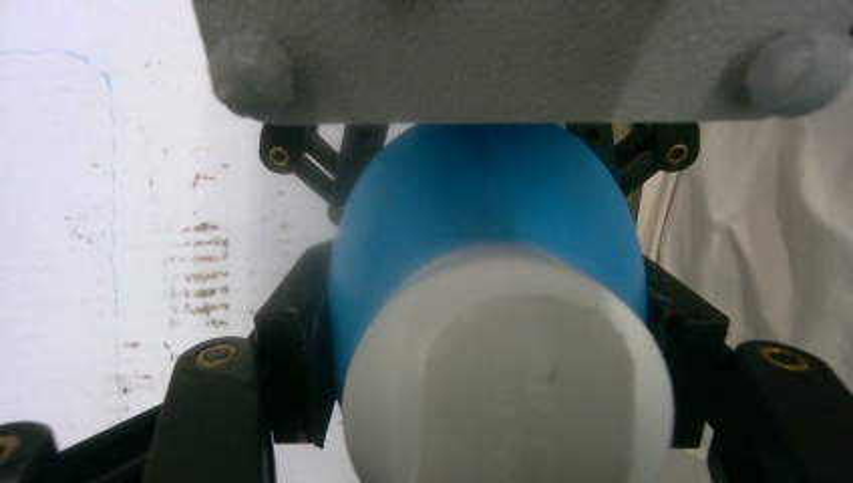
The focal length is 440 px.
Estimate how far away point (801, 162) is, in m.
0.324
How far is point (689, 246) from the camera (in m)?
0.385
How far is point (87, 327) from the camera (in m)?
0.296
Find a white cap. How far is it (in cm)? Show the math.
Position in the image: (507, 387)
Edges: (351, 365), (664, 365)
Apparent span = 664 − 351 = 313 px
Physical span ≈ 4.3 cm
Distance = focal length × physical span / apparent span = 440 × 4.3 / 313 = 6.0 cm
